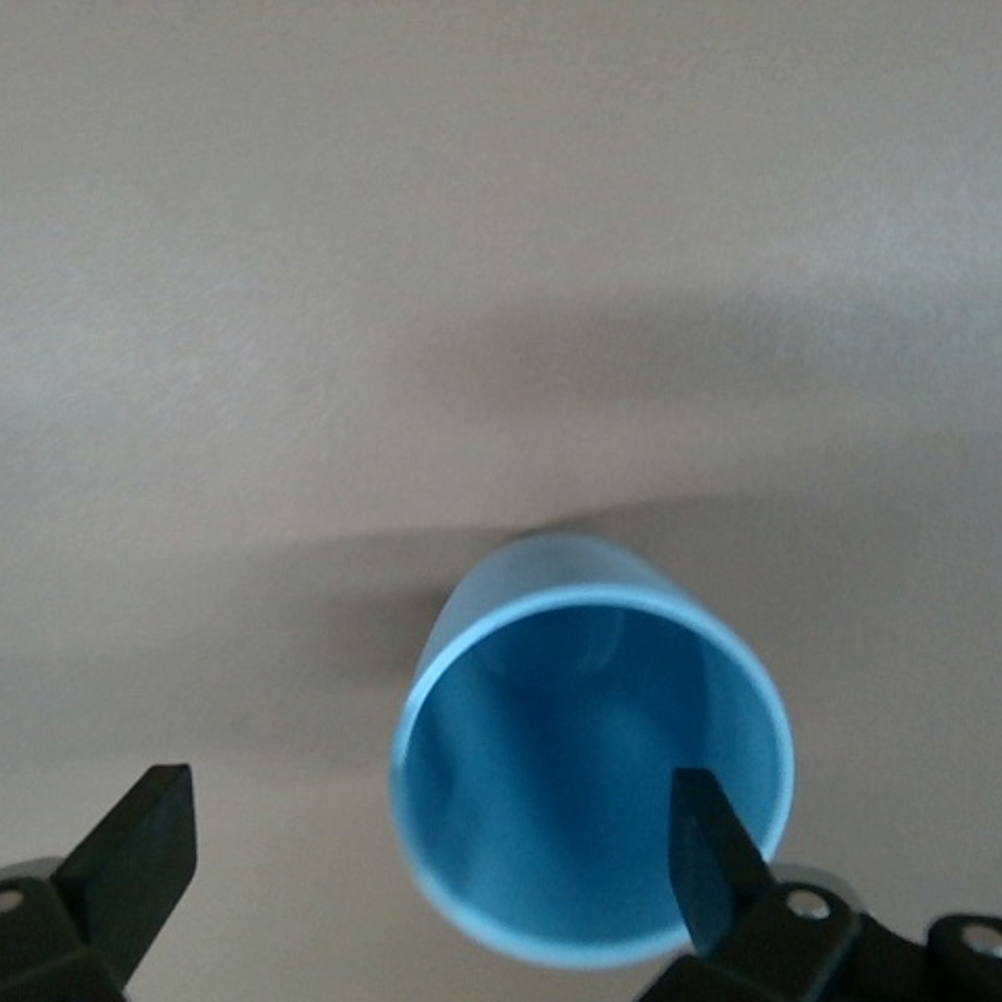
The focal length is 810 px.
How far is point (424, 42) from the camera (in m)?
0.227
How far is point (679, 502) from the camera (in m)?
0.253
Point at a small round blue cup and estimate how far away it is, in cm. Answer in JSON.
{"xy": [575, 679], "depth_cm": 25.7}
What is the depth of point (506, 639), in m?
0.256
